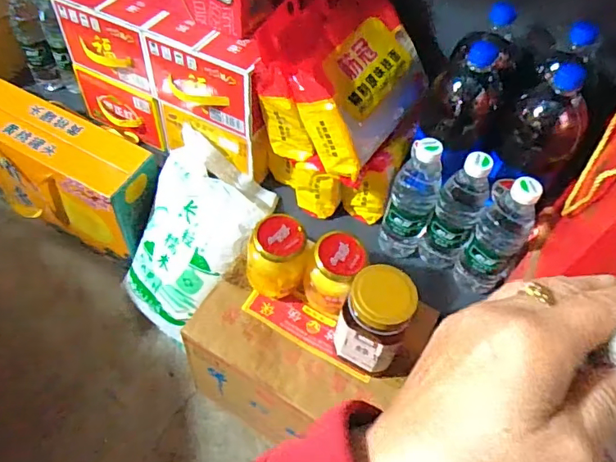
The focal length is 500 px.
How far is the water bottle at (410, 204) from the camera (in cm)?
73.6
